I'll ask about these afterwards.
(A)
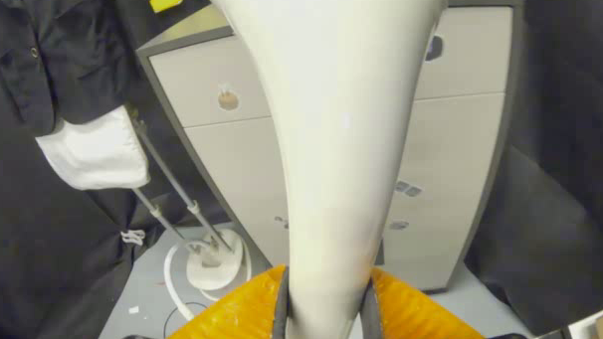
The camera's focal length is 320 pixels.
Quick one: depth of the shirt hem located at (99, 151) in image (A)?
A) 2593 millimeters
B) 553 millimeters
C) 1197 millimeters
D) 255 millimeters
B
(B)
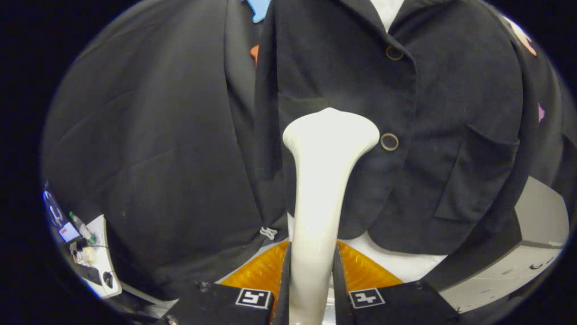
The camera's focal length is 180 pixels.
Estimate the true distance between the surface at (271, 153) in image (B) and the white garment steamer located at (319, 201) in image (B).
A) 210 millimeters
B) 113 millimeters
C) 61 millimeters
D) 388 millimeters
A
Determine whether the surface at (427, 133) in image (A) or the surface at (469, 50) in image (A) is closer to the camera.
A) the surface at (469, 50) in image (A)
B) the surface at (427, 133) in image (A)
A
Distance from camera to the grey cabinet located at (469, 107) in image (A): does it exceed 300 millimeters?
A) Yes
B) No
A
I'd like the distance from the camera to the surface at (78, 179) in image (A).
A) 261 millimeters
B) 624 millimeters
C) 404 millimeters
B
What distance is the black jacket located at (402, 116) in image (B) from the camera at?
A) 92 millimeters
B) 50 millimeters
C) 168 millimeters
C
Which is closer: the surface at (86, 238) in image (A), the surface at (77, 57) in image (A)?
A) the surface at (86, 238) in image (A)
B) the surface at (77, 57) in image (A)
B
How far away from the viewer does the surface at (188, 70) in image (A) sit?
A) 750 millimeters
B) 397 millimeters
B
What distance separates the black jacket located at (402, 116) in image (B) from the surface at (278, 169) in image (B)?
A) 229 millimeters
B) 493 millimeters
A
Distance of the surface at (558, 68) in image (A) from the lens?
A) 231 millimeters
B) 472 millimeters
B
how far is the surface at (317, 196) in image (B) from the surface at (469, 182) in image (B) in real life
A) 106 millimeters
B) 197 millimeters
B
